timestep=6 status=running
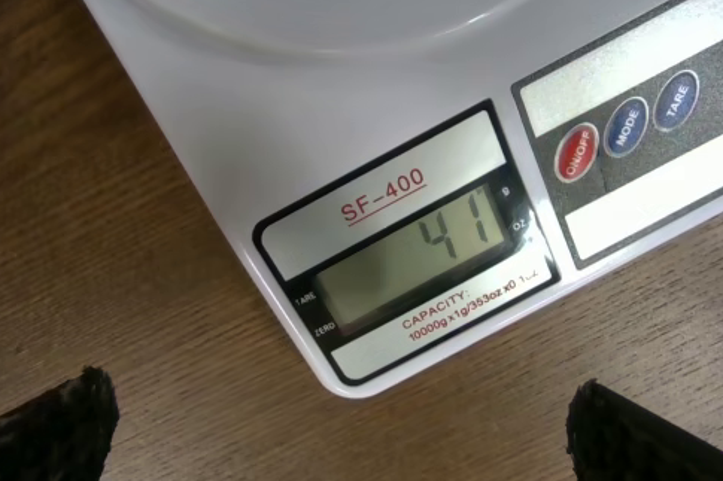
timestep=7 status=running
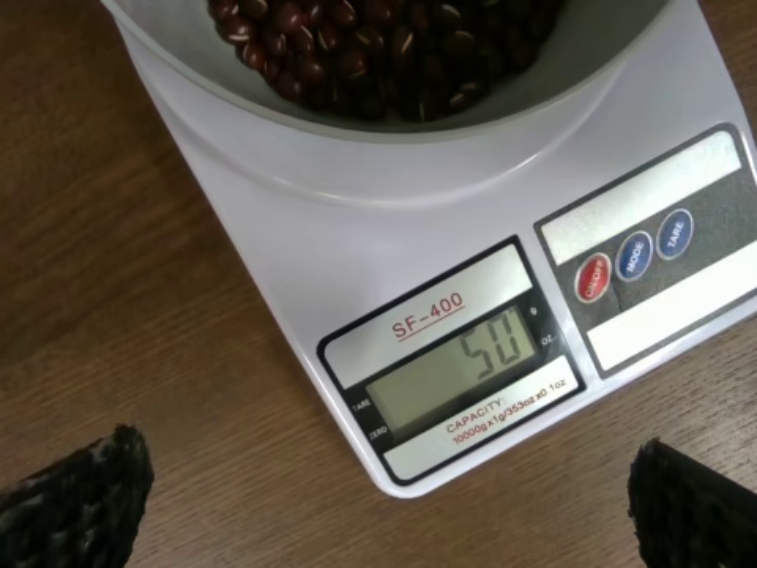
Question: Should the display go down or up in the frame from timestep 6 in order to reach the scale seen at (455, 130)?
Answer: up

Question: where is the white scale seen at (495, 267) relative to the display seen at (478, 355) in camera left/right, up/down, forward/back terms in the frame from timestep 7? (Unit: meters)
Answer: 0.00 to the right, 0.03 up, 0.00 back

